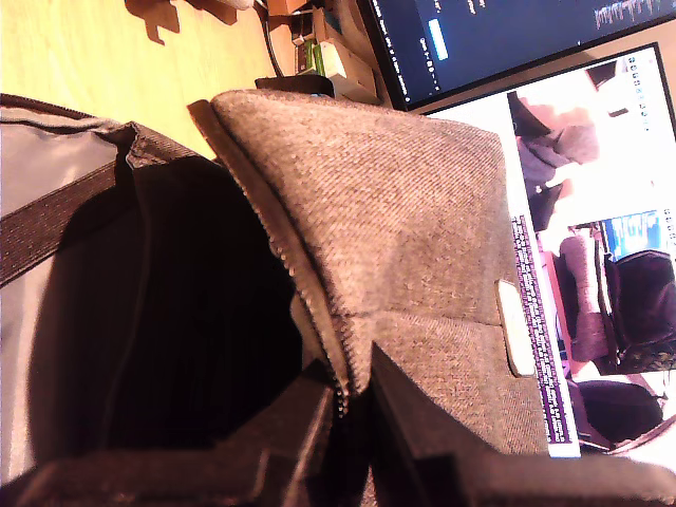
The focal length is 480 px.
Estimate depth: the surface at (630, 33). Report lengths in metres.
The camera is 0.530 metres from the surface at (630, 33).
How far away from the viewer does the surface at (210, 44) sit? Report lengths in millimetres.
Close to 529 millimetres.
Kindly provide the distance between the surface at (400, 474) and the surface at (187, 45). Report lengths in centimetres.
I get 51.6 centimetres.
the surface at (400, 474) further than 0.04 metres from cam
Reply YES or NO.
YES
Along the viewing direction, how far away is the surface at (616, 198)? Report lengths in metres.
The depth is 0.544 metres.
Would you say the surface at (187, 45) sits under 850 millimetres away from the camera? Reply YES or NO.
YES
